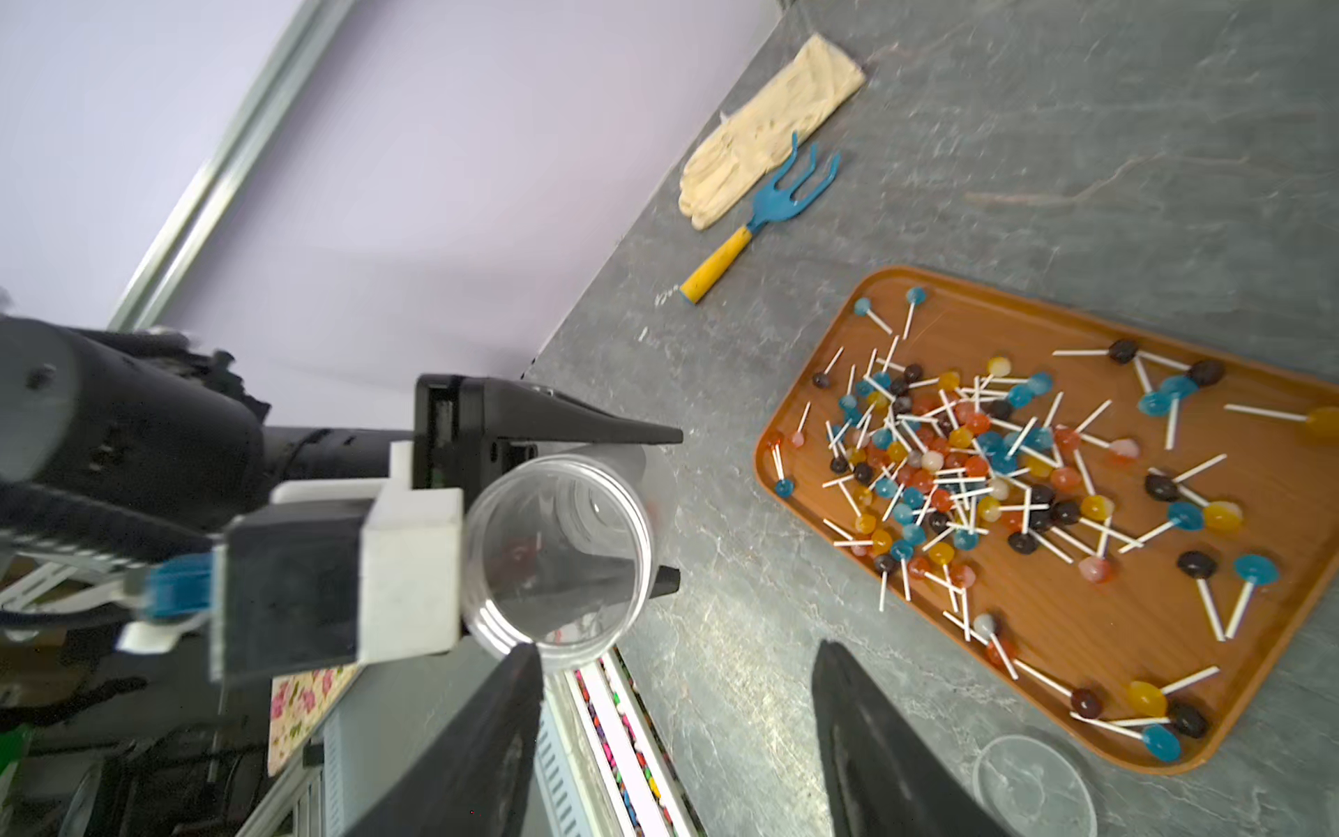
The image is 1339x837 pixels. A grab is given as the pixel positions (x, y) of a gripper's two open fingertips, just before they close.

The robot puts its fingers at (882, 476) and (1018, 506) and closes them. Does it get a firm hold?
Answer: No

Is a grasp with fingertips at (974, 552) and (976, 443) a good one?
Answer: Yes

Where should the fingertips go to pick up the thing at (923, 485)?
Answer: [[966, 545], [972, 448]]

